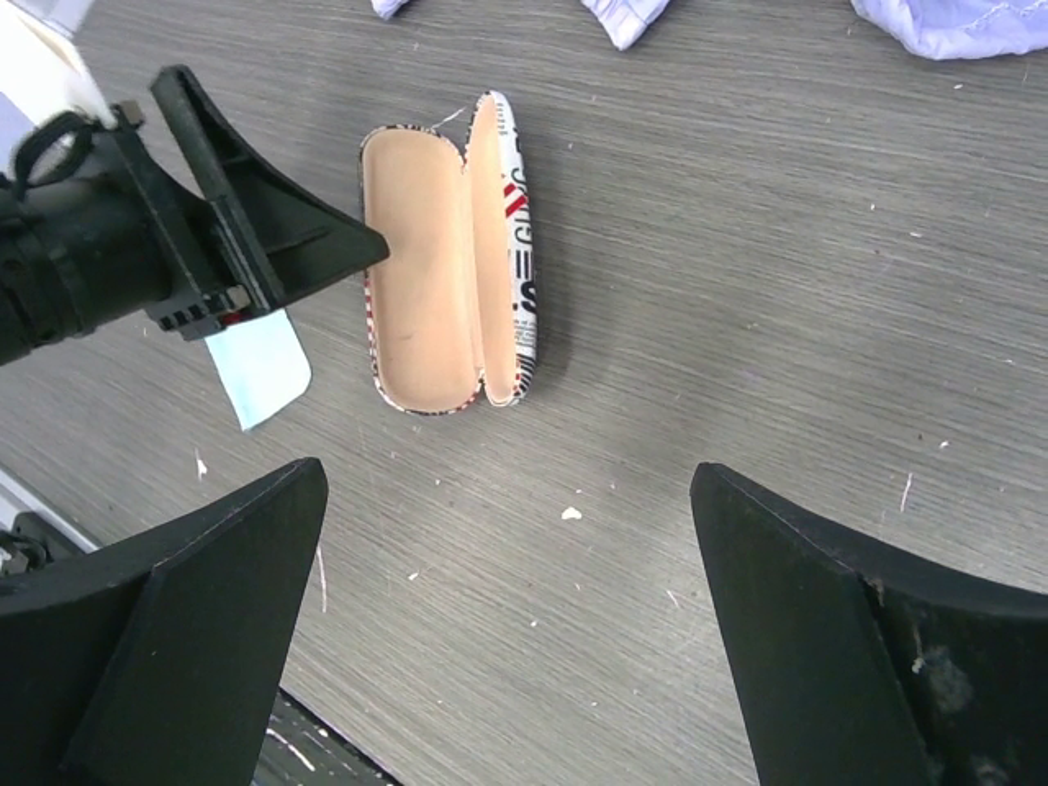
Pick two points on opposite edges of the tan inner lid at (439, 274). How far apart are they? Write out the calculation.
Physical size: about 15.4 cm
Edges: (429, 134), (449, 410)
Size in the image = sqrt((449 - 429)^2 + (410 - 134)^2) = 277 px
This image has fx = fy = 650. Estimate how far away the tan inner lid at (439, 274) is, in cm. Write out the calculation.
Depth = focal length * physical size / size in the image = 650 * 15.4 / 277 = 36.1 cm
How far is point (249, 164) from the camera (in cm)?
27.2
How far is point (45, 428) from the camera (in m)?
0.536
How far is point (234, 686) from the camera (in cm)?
10.4
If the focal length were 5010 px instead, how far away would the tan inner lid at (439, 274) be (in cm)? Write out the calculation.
Depth = focal length * physical size / size in the image = 5010 * 15.4 / 277 = 278.5 cm
